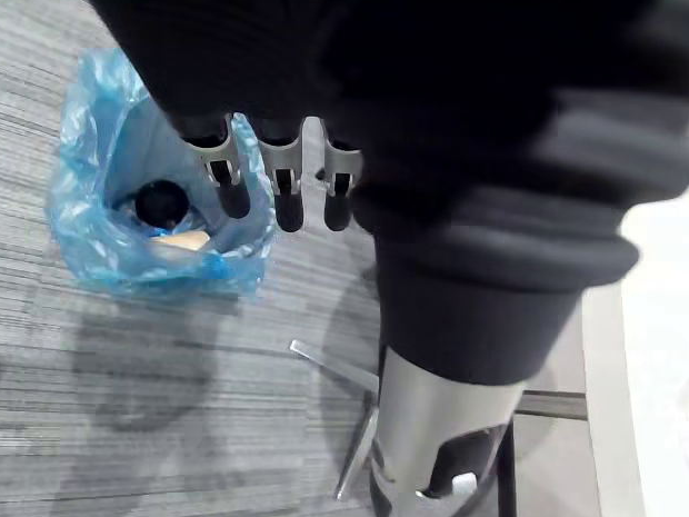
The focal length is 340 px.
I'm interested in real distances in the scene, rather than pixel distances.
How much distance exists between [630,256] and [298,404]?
2.135 feet

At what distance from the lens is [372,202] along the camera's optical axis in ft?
0.214

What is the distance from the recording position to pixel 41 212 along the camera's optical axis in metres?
0.487

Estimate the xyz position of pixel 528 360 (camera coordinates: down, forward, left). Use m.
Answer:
(0.021, 0.067, -0.038)

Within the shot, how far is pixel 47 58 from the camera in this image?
1.762 feet

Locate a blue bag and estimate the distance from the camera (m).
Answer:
(95, 232), 0.280 m

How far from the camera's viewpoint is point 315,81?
0.205ft

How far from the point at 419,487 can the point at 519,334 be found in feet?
0.168

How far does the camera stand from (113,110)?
32.4 centimetres

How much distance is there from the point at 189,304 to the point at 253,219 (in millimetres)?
245

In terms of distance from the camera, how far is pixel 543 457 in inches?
32.37

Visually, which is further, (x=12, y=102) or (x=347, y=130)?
(x=12, y=102)

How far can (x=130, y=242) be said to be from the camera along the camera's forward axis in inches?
11.53

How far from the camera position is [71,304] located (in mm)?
481

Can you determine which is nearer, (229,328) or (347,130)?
(347,130)

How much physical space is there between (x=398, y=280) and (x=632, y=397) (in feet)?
0.570

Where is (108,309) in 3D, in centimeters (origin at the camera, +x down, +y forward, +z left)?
(7.7, 50.4, 35.2)

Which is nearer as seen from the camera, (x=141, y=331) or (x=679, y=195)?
(x=679, y=195)
